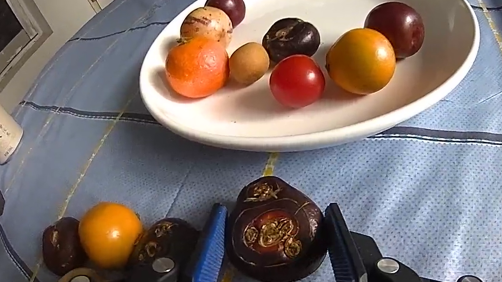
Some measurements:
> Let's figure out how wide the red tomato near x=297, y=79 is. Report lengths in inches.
1.2
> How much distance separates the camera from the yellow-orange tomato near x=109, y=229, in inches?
4.8
